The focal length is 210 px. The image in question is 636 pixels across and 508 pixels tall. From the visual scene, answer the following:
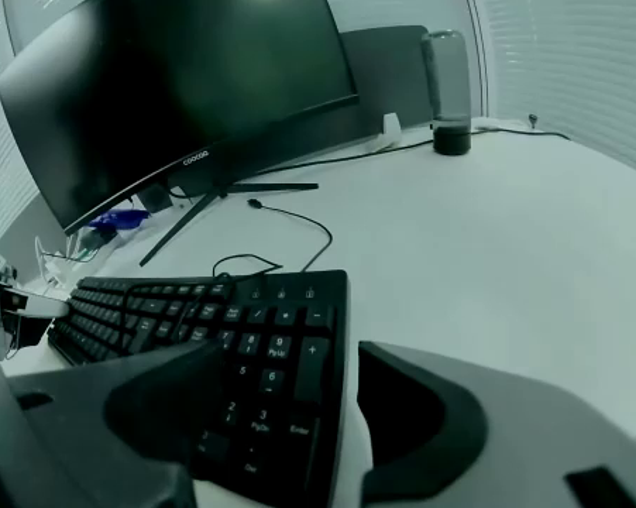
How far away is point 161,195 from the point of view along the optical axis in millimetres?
433

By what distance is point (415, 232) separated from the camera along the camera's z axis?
215 mm

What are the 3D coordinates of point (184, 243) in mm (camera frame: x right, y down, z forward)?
(-217, -14, 305)

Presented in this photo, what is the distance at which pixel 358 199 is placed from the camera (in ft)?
0.93

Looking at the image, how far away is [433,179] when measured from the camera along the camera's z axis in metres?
0.28

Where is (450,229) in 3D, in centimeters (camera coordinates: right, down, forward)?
(13.6, -2.3, 20.5)

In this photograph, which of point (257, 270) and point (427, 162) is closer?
point (257, 270)

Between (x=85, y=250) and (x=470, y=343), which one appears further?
(x=85, y=250)

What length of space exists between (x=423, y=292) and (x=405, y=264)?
3.2cm

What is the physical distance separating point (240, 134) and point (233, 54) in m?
0.13

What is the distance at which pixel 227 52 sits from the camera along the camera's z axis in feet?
0.73

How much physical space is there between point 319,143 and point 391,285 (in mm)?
394

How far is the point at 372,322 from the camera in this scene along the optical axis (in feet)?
0.52

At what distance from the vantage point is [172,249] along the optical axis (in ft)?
0.98

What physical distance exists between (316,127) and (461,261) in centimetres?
40.0

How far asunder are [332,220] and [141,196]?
19.68 inches

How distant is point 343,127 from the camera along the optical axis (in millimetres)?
438

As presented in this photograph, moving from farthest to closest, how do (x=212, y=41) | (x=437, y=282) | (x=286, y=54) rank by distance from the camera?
(x=286, y=54) > (x=212, y=41) > (x=437, y=282)

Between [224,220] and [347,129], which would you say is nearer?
[224,220]

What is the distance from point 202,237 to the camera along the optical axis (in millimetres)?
305

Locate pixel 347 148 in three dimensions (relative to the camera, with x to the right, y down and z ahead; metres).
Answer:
(0.072, -0.236, 0.451)

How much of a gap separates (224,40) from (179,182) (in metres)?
0.32

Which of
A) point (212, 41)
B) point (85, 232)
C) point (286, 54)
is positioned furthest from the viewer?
point (85, 232)
